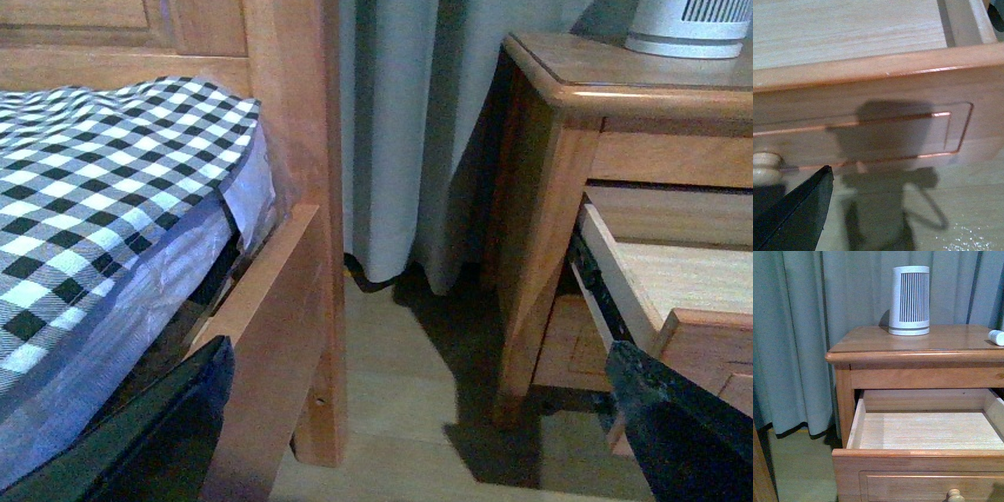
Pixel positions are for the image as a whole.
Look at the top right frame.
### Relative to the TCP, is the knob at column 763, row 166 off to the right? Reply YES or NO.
NO.

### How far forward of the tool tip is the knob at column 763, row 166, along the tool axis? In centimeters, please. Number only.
4.9

